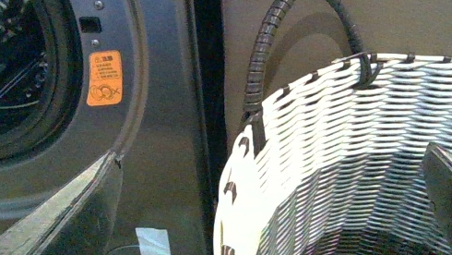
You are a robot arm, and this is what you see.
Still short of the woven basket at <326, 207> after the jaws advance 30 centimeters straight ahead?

No.

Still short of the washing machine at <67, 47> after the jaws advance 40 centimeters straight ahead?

No.

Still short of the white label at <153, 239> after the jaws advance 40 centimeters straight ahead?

No.

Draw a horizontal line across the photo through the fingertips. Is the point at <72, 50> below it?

No.

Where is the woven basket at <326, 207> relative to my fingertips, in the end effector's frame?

Measured from the fingertips in the gripper's frame, the woven basket at <326, 207> lies 97 millimeters right, 271 millimeters down and 209 millimeters forward.

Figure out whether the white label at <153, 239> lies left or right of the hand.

It's left for the white label at <153, 239>.

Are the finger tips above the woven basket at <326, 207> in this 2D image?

Yes.

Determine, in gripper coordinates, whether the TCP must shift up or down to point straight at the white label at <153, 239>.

To aim directly at the white label at <153, 239>, the end effector must shift, in its own frame, down.

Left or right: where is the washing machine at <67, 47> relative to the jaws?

left

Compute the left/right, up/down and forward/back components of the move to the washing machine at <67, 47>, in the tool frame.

You'd move 166 millimeters left, 84 millimeters down and 238 millimeters forward.

